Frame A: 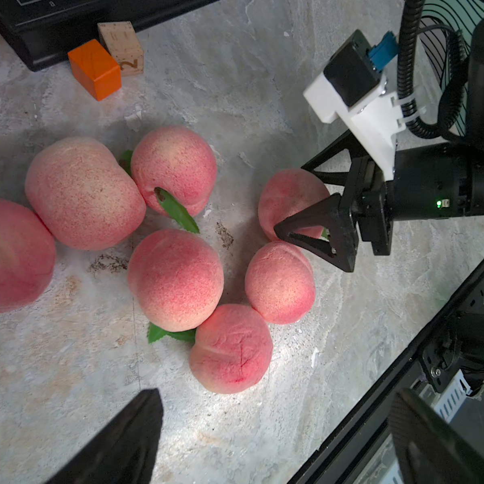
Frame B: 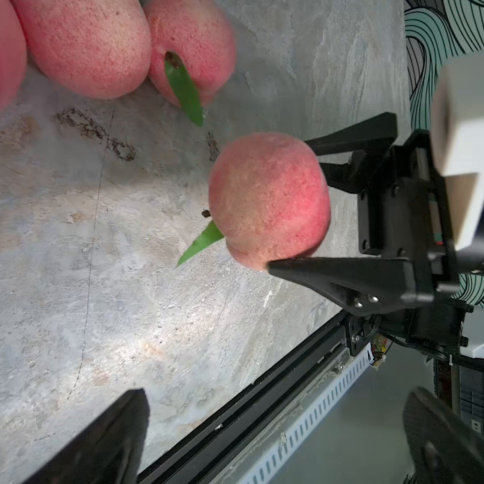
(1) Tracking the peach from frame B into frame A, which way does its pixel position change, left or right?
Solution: left
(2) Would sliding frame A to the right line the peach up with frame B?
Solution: yes
